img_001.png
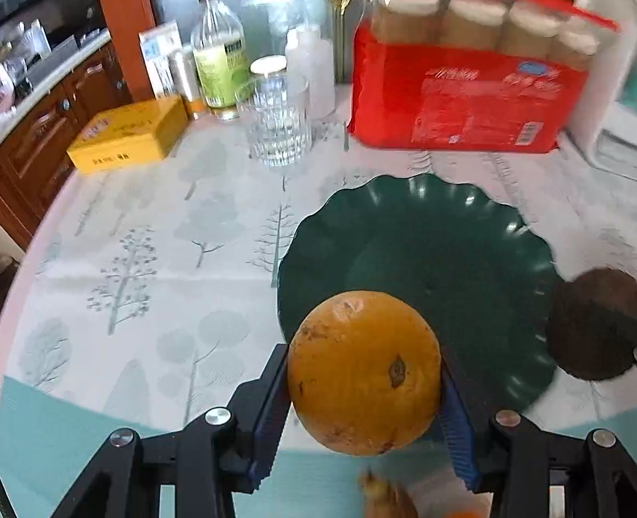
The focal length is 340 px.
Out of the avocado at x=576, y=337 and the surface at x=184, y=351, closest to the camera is the avocado at x=576, y=337.
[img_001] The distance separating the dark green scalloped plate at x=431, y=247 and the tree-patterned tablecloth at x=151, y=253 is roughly 278 millimetres.
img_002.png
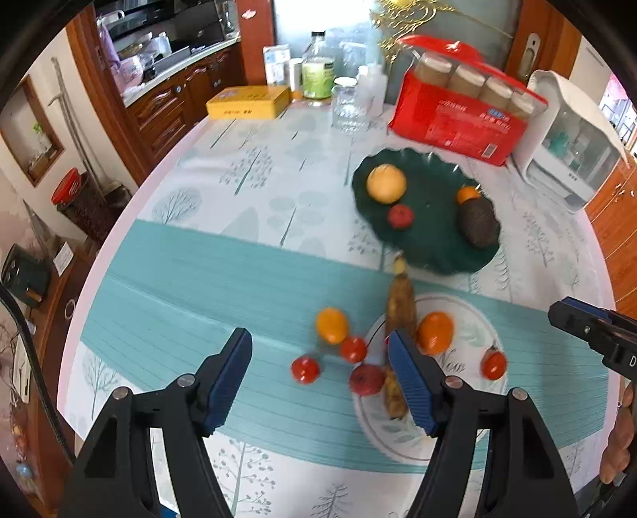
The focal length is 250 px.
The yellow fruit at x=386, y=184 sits 302 millimetres from the camera.
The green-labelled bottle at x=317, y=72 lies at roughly 412 millimetres from the camera.
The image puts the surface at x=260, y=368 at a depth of 240 millimetres.
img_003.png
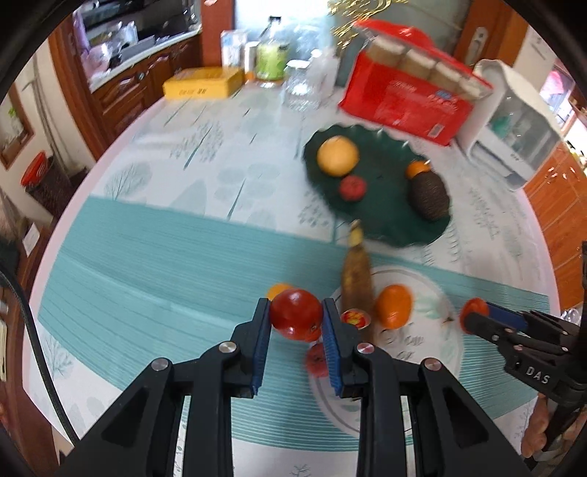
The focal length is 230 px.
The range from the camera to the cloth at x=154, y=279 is 218 millimetres.
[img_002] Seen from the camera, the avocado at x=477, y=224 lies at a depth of 272 millimetres.
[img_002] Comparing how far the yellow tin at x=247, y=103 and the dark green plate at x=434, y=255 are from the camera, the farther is the yellow tin.
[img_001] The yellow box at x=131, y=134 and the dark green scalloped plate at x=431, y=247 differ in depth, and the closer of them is the dark green scalloped plate.
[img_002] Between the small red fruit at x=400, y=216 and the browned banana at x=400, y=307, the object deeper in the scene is the small red fruit.
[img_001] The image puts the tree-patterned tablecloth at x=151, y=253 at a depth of 324 millimetres.
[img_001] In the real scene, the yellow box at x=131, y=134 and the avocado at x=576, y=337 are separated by 505 millimetres, point to point.
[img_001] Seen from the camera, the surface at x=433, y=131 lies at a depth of 352 millimetres.
